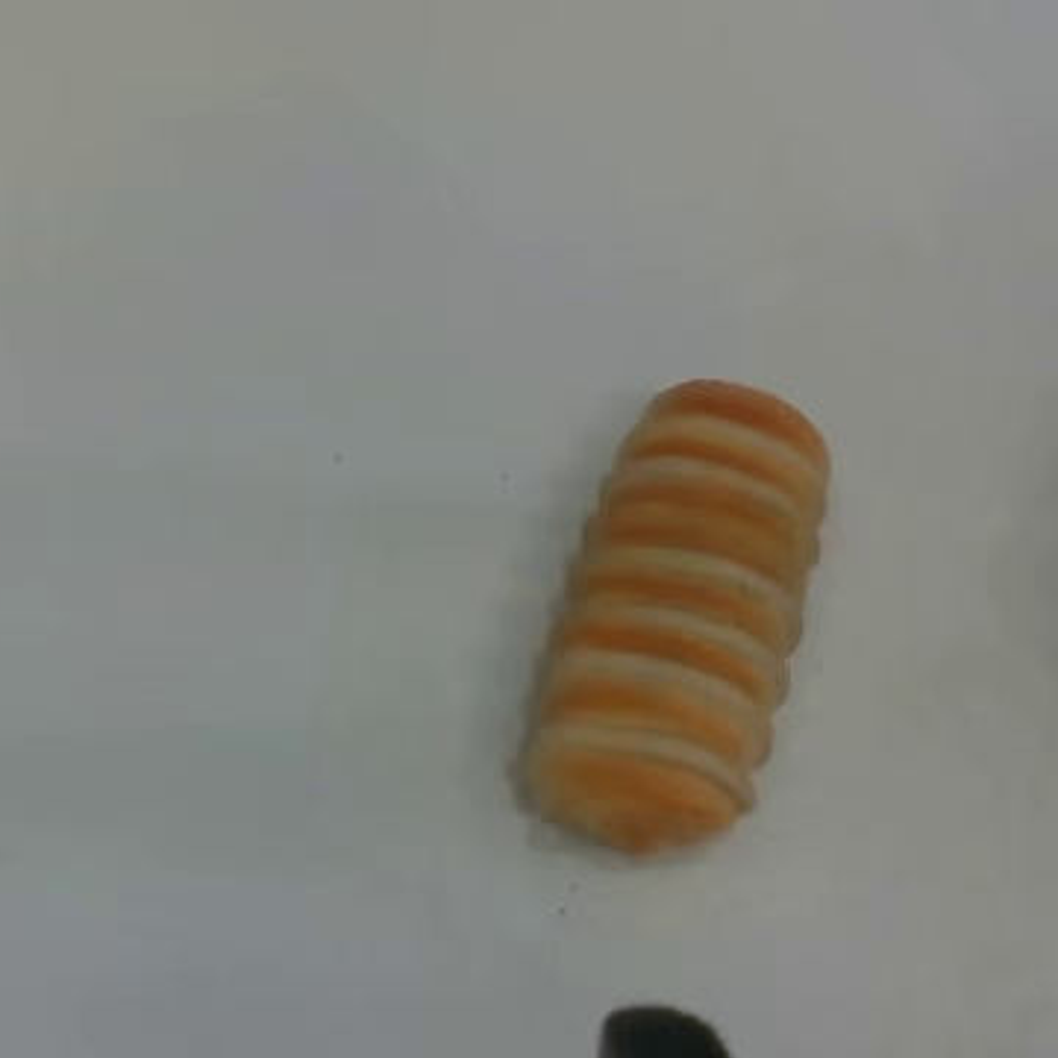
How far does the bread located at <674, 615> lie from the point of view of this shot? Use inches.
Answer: around 19 inches
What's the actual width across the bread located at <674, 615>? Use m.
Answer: around 0.07 metres
